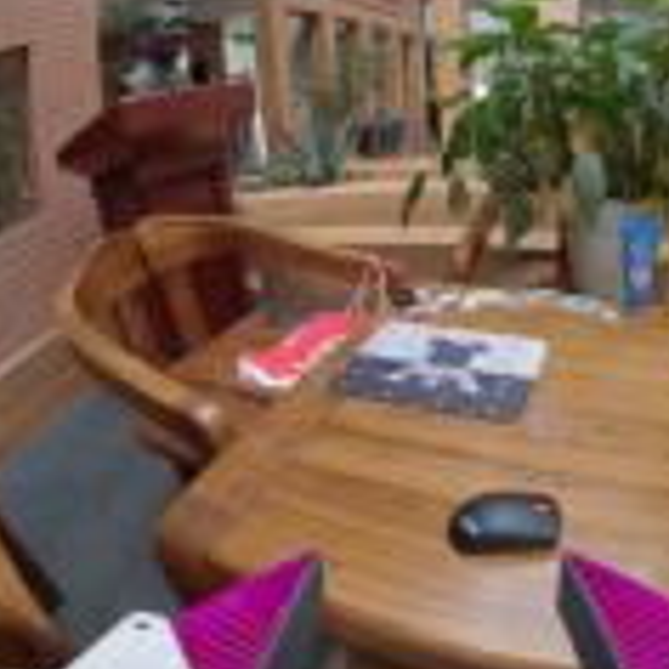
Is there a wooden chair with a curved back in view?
Yes, there is.
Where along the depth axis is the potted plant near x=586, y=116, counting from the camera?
954 millimetres
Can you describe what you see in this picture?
A wooden table with a black computer mouse, a grey patterned mat and a blue tube on it stands beside a wooden chair holding a red and white item, with leafy plants and a dark bust on a reddish stand behind.
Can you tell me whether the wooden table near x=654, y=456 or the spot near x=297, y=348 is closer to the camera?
the wooden table
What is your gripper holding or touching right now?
My gripper is open and isn't holding anything.
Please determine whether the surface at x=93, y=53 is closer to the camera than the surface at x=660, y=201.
no
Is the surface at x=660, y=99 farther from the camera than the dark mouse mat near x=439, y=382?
yes
